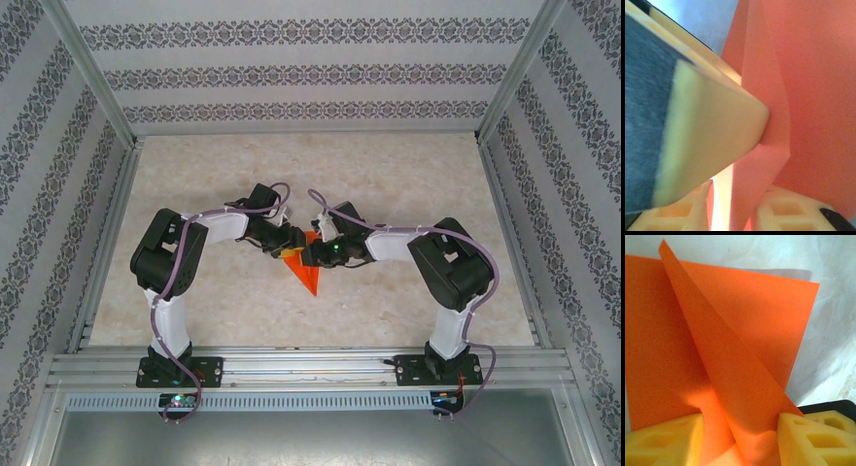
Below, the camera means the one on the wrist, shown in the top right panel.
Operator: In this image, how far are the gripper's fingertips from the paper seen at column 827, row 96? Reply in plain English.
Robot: roughly 61 millimetres
